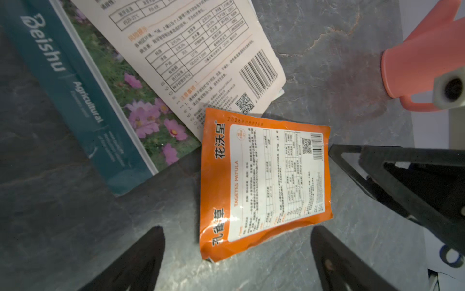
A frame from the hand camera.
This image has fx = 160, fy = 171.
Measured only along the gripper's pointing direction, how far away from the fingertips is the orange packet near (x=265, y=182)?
approximately 2.5 inches

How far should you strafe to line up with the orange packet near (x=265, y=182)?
right: 1.2 inches

